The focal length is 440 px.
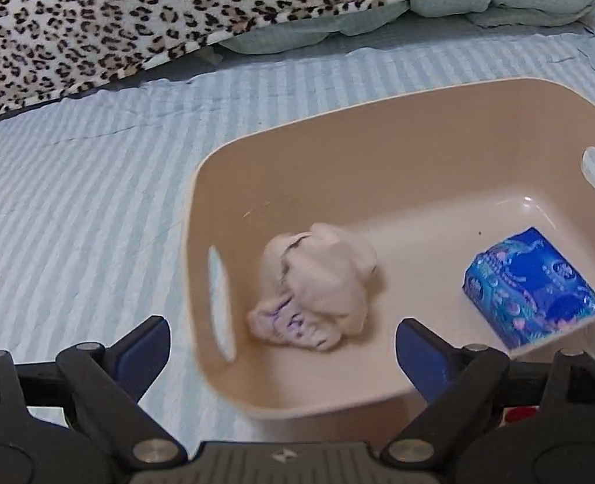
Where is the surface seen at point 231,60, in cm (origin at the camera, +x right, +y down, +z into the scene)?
(-10.0, -27.5, 61.7)

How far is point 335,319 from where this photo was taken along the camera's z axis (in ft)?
0.876

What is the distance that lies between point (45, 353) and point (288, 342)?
205mm

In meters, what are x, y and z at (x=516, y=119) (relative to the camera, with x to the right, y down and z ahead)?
(0.181, -0.099, 0.317)

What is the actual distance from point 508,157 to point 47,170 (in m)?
0.531

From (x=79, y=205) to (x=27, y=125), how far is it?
300 millimetres

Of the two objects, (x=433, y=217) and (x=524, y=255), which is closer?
(x=524, y=255)

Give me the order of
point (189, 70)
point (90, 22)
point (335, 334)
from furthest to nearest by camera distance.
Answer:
point (189, 70) → point (90, 22) → point (335, 334)

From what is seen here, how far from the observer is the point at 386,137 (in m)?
0.315

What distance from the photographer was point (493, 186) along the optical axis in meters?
0.356

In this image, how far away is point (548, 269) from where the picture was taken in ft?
0.875

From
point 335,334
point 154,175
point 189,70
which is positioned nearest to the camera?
point 335,334

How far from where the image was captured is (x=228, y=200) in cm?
30.4

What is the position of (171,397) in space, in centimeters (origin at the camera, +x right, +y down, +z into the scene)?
(-8.7, 11.0, 28.2)

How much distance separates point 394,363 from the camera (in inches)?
11.28

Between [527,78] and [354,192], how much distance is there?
0.171m

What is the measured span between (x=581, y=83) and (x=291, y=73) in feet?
1.338

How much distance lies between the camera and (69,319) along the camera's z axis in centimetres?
33.2

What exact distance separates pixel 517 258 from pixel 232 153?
214 millimetres

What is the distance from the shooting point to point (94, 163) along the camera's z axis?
48.7cm

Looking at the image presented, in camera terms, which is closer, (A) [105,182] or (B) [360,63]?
(A) [105,182]

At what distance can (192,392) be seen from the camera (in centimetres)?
28.4

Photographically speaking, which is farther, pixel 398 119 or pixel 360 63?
pixel 360 63
